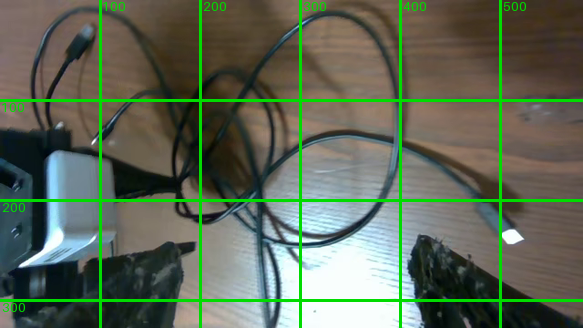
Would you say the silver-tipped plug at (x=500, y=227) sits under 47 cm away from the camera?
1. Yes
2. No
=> 1
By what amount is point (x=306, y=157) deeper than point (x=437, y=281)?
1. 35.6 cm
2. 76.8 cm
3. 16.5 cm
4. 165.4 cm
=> 3
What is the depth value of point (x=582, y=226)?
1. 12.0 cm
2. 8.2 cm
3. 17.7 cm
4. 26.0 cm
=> 3
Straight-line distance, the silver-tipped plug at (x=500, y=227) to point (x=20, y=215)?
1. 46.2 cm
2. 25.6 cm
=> 2
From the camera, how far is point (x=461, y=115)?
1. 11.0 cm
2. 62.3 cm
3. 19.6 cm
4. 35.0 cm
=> 3
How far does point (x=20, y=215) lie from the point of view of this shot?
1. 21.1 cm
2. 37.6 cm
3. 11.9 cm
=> 3
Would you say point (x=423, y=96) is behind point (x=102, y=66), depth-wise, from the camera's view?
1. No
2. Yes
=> 1
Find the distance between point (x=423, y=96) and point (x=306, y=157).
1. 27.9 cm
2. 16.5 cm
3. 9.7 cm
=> 3
